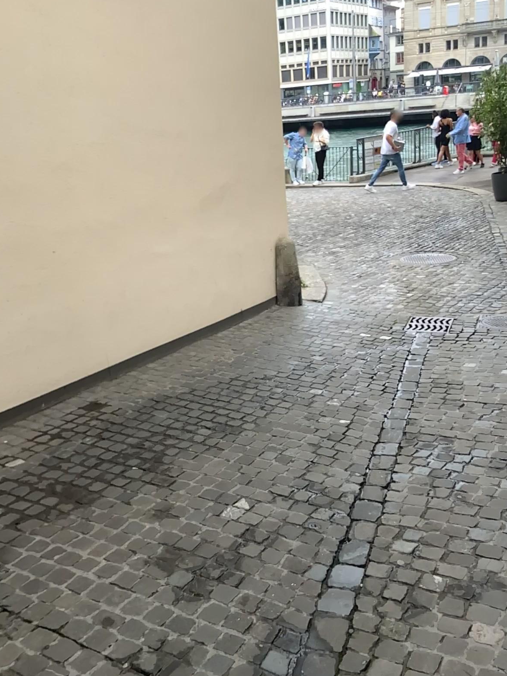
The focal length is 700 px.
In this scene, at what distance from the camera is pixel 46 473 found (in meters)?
3.56

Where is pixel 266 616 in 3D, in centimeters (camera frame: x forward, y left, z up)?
(246, -5, -98)

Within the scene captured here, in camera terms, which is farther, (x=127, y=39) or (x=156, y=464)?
(x=127, y=39)

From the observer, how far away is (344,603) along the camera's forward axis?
2.52 metres

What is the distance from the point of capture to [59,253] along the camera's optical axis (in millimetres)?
4532

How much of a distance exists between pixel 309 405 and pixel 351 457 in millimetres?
773

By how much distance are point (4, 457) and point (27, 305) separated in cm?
104

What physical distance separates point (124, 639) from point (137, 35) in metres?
4.05

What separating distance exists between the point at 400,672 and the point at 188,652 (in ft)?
2.20

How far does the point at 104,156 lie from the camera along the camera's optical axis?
4.75 meters

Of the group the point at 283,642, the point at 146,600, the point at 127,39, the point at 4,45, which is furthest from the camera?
the point at 127,39

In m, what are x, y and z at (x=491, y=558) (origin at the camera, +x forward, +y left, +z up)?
(2.74, -0.92, -0.85)

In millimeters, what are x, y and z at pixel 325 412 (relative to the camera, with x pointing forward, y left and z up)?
(4332, -445, -460)

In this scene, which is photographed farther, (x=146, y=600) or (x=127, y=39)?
(x=127, y=39)

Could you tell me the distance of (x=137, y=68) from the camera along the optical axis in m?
4.89

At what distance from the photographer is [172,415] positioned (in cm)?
434

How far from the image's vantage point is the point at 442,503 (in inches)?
125

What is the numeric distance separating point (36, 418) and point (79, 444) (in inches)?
20.9

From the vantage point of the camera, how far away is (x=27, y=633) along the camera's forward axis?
2.39 metres

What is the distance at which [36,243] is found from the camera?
4.36 meters

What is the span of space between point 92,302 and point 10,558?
2.33 meters

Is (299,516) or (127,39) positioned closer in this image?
(299,516)

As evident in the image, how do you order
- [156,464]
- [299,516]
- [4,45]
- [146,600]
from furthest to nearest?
[4,45], [156,464], [299,516], [146,600]
